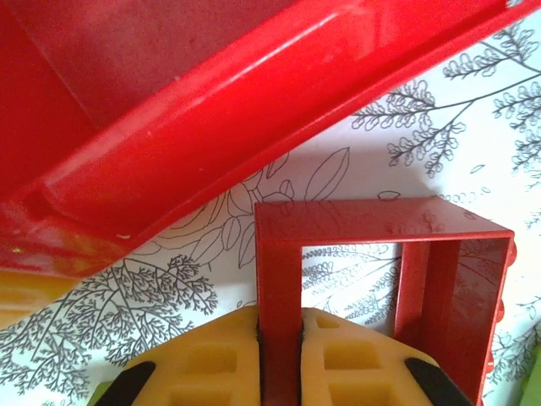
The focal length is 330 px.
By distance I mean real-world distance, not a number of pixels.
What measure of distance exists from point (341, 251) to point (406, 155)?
1.43 inches

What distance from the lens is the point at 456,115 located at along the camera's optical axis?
9.8cm

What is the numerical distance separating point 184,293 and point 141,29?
78 mm

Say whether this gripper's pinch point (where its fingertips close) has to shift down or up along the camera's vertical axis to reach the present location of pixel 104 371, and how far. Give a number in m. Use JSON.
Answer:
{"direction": "down", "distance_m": 0.024}

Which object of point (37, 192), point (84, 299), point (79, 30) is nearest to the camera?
point (37, 192)

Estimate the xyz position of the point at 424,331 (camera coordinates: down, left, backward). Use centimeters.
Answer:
(4.2, -5.0, -10.7)

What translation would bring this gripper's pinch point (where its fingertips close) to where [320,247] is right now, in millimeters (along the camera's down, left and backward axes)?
(-20, -14, -13)

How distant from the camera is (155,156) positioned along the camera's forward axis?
0.053 m

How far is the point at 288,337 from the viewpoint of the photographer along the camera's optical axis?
0.075 meters

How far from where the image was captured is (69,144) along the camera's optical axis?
0.080 meters

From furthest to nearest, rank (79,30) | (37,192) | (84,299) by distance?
(84,299) > (79,30) > (37,192)

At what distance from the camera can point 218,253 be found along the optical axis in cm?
10.5

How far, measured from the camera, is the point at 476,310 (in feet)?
0.281

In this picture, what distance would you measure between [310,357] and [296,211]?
37 millimetres

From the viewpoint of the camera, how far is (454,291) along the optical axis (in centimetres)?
9.3

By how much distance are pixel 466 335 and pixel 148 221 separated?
0.287ft

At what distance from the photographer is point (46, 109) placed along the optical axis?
0.079 m

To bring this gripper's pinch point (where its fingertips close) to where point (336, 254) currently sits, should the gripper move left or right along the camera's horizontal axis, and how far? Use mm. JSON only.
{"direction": "right", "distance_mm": 19}

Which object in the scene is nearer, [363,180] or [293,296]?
[293,296]

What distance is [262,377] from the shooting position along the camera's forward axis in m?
0.076

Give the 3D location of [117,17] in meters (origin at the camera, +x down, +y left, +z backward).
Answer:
(-0.048, 0.040, -0.083)

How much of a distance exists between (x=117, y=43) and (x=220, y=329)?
77 mm

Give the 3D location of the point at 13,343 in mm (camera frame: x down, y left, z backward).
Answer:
(47, 86, -108)

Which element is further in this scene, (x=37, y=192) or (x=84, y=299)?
(x=84, y=299)

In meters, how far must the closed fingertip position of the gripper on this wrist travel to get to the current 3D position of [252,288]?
0.019

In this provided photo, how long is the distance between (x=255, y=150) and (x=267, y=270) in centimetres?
2.6

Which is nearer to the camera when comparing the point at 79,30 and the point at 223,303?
the point at 79,30
